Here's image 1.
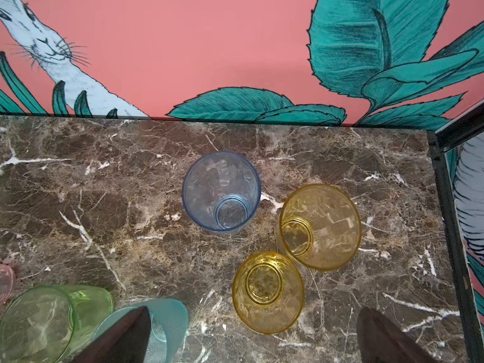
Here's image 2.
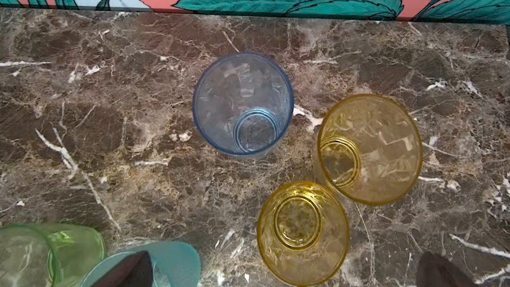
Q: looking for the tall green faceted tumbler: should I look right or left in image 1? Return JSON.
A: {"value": "left"}
